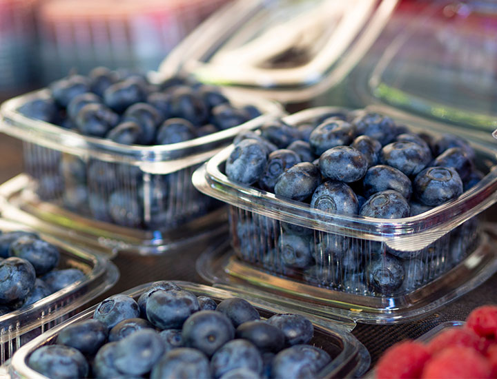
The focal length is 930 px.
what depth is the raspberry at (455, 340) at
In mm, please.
About 279 millimeters
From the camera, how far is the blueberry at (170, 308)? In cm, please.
About 30.7 centimeters
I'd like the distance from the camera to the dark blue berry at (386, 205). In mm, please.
About 335 millimeters
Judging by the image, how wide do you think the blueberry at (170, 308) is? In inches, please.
About 0.7 inches
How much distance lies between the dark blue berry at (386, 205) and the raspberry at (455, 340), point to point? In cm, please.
About 7.0 centimeters
